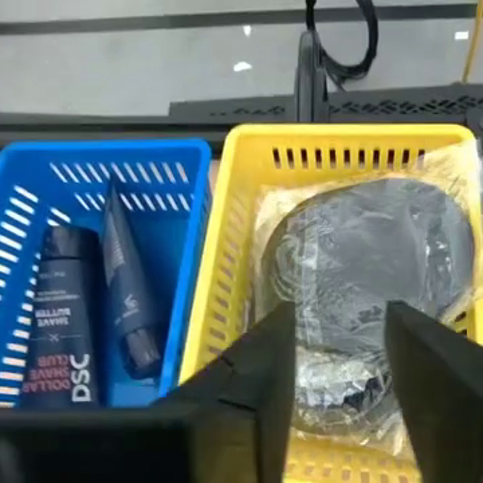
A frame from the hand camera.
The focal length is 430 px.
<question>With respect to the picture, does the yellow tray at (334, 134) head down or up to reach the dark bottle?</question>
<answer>down</answer>
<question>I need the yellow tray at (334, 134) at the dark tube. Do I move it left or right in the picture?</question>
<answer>left</answer>
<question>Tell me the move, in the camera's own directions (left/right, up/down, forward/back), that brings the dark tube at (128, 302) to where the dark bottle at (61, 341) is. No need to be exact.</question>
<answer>left 38 mm / down 21 mm / forward 10 mm</answer>
